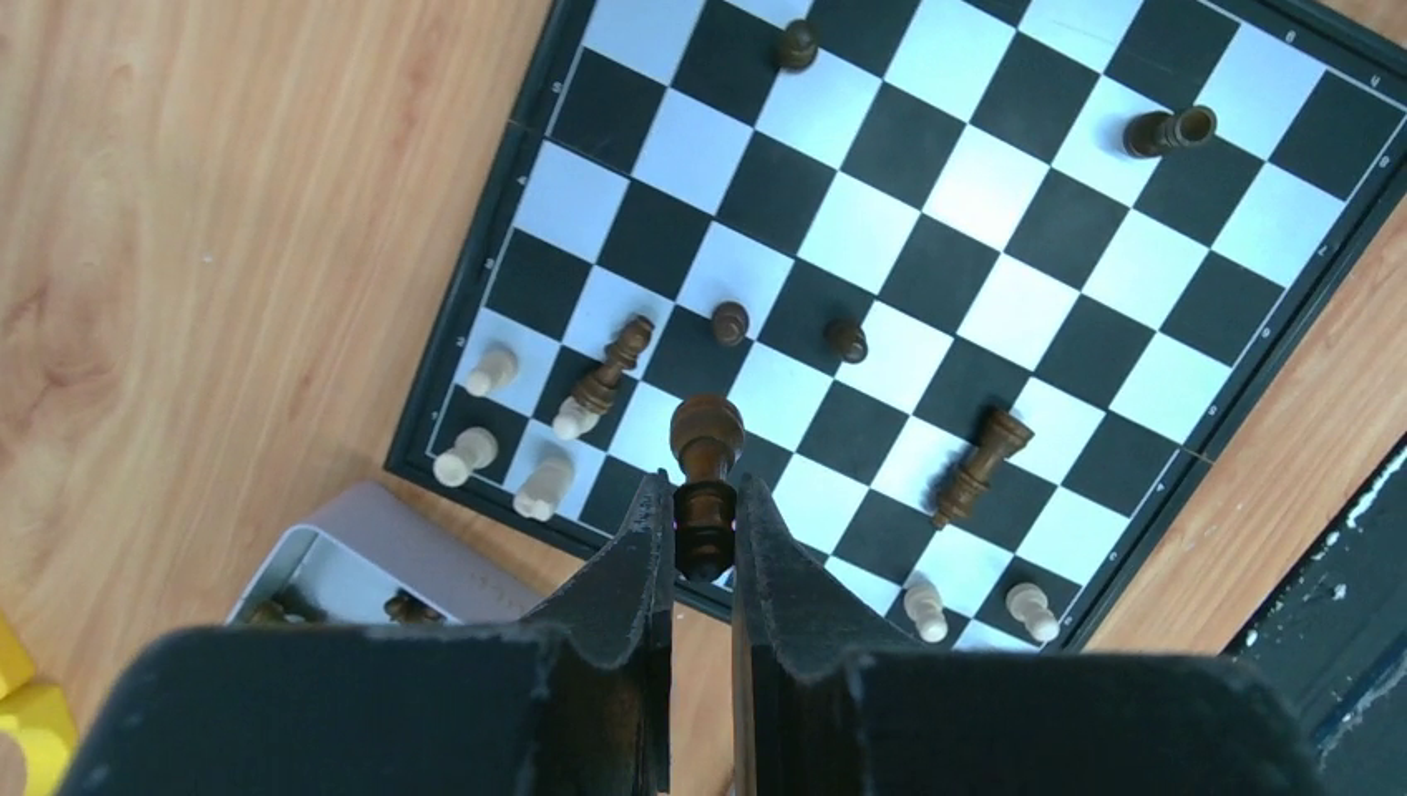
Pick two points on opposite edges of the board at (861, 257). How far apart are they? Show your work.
True span ~ 31.9 cm
Opposite edges: (495, 165), (1278, 363)
Span in pixels = sqrt((1278 - 495)**2 + (363 - 165)**2) = 808 px
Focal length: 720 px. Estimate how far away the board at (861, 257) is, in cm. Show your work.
Depth = focal length * true span / span in pixels = 720 * 31.9 / 808 = 28.4 cm
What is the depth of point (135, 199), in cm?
30.9
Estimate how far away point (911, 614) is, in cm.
31.0
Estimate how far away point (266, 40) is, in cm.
29.0
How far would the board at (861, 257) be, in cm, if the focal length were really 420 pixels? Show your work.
Depth = focal length * true span / span in pixels = 420 * 31.9 / 808 = 16.6 cm
